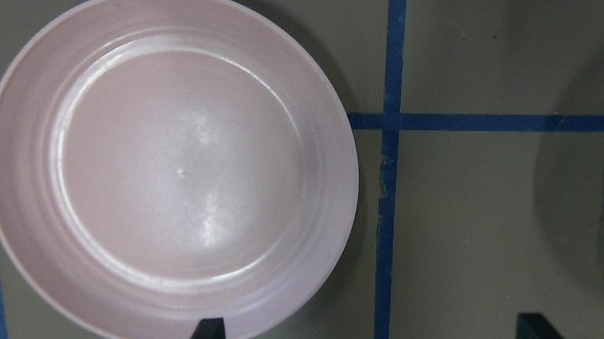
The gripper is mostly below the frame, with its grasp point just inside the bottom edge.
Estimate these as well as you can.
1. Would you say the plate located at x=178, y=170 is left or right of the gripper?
left
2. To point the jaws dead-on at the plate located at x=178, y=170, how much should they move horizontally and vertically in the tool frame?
left: 10.1 cm, up: 3.6 cm
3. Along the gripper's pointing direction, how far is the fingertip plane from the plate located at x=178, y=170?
~11.8 cm
